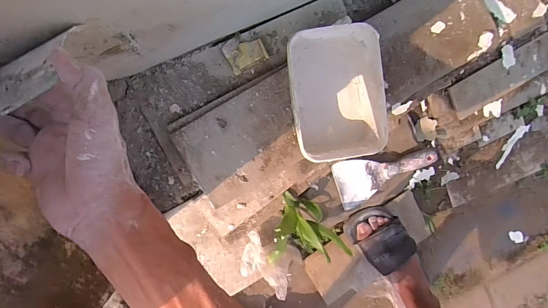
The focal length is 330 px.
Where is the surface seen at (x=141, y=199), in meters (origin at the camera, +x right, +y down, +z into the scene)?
(-0.094, 0.033, 0.234)

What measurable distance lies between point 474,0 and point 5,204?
74.2 cm

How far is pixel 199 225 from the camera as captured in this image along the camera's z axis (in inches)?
25.46

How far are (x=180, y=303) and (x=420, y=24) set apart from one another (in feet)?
1.931

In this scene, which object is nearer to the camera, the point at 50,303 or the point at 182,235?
the point at 50,303

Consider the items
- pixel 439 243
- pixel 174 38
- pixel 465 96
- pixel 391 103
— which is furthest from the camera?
pixel 439 243

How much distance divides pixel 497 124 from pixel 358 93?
0.406m

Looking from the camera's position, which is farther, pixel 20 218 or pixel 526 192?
pixel 526 192

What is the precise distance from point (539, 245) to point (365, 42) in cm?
72.2

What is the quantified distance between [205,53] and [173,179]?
237 mm

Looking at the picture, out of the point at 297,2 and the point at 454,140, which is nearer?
the point at 297,2

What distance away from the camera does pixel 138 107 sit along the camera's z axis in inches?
22.27

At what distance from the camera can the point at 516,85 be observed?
723mm

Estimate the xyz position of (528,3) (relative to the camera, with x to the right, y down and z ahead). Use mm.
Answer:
(538, -318, 696)

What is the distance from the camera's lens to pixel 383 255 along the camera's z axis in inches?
27.02

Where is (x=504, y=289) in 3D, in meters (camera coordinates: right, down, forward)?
(0.563, 0.329, 0.803)

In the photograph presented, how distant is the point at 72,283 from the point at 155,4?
28.0cm

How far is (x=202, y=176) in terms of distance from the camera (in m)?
0.569

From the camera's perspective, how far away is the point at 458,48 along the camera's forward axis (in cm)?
59.6

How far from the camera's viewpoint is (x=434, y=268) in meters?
0.781

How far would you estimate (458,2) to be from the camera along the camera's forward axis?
0.588m

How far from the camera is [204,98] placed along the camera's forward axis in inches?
22.62

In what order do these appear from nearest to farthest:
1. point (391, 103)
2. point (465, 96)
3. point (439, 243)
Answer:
point (391, 103) → point (465, 96) → point (439, 243)
